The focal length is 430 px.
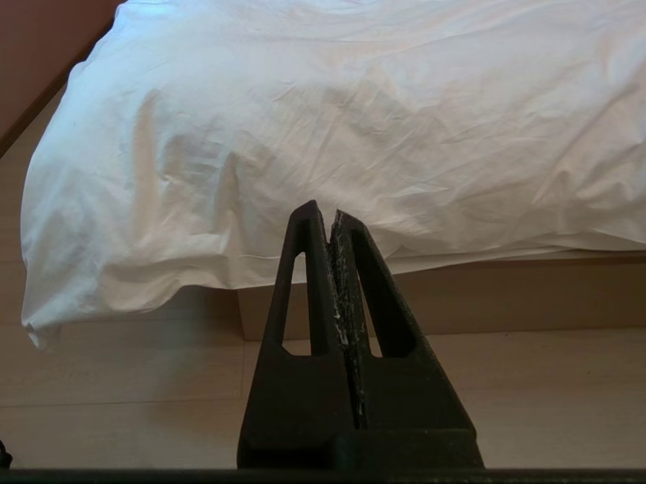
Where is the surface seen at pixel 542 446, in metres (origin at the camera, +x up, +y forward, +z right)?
(-0.374, 0.814, 0.400)

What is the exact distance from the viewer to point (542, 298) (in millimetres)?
891

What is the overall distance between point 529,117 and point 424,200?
0.489 ft

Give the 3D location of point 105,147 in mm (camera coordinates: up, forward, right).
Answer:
(114, 510, -260)

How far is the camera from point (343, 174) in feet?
1.669

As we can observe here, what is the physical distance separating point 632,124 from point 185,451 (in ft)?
2.684

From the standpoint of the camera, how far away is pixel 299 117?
0.495 m

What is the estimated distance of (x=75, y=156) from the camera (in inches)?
20.36

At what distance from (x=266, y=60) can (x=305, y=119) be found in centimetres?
9.2

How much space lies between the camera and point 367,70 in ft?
1.668

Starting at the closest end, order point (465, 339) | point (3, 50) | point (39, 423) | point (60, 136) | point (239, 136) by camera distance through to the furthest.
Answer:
point (239, 136) < point (60, 136) < point (39, 423) < point (465, 339) < point (3, 50)

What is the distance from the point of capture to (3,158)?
1372 mm

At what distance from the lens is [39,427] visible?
0.776 metres

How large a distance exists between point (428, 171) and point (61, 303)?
0.496 m

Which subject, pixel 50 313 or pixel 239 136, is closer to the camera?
pixel 239 136

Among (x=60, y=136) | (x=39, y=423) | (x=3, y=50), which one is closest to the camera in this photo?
(x=60, y=136)

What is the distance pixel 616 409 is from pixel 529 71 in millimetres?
703

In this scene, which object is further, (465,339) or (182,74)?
(465,339)

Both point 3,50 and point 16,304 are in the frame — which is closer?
point 16,304

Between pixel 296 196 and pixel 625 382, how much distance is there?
816mm

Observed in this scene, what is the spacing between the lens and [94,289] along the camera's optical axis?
1.701 feet

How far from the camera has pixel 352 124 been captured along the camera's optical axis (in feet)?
1.647

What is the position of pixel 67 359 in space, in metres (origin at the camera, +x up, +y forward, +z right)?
(-0.244, 0.869, -0.526)
